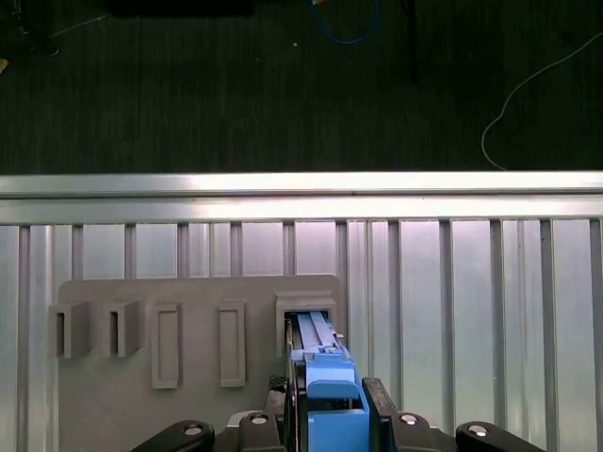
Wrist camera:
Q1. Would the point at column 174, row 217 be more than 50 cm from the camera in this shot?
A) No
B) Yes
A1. A

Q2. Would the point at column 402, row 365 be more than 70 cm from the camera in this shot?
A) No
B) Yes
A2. A

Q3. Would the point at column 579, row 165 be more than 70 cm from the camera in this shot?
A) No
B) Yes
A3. B

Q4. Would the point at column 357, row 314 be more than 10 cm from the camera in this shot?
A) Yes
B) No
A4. A

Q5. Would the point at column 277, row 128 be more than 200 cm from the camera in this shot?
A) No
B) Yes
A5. A

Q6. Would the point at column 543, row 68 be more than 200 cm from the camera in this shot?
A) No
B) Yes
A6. A

